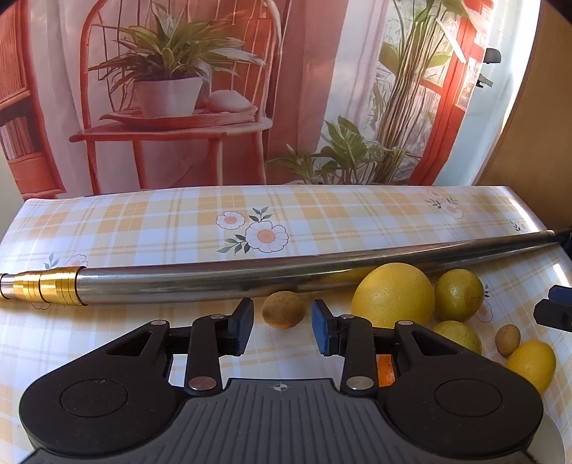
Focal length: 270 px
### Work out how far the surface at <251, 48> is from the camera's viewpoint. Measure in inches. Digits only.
15.7

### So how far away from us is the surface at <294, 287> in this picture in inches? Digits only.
7.3

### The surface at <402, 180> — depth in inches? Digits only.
25.6

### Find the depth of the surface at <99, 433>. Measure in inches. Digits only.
1.4

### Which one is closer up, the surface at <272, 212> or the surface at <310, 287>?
surface at <310, 287>

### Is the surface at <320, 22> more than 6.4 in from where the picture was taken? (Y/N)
Y.

